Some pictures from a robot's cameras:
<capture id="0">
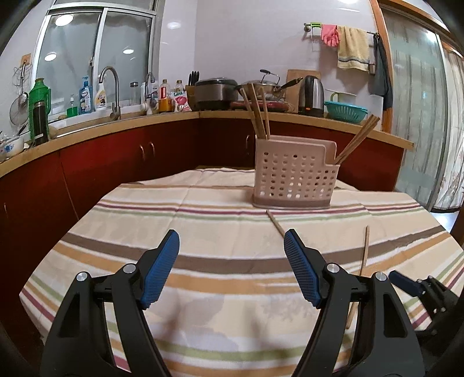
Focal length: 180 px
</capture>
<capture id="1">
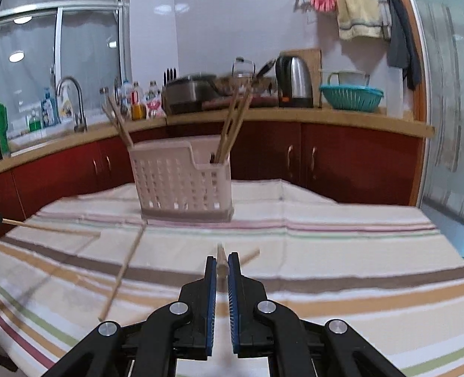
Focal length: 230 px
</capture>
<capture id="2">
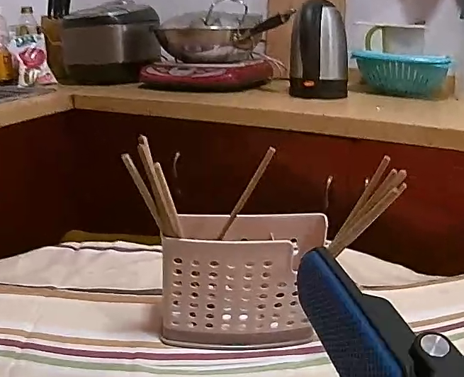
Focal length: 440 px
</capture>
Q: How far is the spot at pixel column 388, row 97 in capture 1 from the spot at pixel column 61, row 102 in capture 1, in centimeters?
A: 180.5 cm.
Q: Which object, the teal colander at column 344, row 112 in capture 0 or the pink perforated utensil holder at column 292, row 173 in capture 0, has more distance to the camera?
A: The teal colander.
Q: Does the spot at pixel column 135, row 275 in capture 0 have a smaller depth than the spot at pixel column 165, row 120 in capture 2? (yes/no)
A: Yes.
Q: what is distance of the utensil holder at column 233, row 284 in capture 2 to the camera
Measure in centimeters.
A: 46.3 cm.
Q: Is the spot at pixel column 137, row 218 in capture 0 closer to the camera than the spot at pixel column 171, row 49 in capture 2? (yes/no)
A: Yes.
